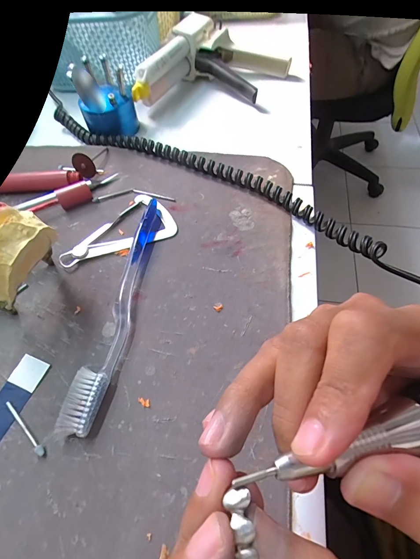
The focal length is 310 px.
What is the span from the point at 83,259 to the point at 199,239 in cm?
9.6

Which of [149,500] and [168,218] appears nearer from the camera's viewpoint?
[149,500]

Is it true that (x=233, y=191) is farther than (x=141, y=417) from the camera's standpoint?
Yes

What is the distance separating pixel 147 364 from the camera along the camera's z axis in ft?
0.66

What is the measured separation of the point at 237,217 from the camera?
273mm

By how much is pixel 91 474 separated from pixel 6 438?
0.06 m

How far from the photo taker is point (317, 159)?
1359 mm

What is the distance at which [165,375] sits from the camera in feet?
0.65

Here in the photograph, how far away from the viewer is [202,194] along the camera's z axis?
0.29 metres

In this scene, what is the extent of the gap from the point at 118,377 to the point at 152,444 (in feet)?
0.15

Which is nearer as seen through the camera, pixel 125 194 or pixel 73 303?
pixel 73 303

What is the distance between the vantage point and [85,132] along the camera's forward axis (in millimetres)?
350

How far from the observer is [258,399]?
0.11 metres

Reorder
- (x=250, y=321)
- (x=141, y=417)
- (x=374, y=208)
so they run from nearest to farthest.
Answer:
(x=141, y=417) → (x=250, y=321) → (x=374, y=208)

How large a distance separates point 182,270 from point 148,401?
0.329 ft

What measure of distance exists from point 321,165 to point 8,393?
1459 mm

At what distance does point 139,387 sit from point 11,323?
0.11m

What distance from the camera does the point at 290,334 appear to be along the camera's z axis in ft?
0.37

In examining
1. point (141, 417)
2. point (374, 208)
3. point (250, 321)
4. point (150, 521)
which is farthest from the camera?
point (374, 208)

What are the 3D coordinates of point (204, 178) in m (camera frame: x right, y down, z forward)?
(-0.005, -0.101, 0.306)

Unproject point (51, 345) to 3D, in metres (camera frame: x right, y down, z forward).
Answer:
(-0.110, 0.046, 0.214)

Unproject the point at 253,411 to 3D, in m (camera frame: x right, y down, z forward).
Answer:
(0.015, 0.046, 0.107)

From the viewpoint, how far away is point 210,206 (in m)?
0.28
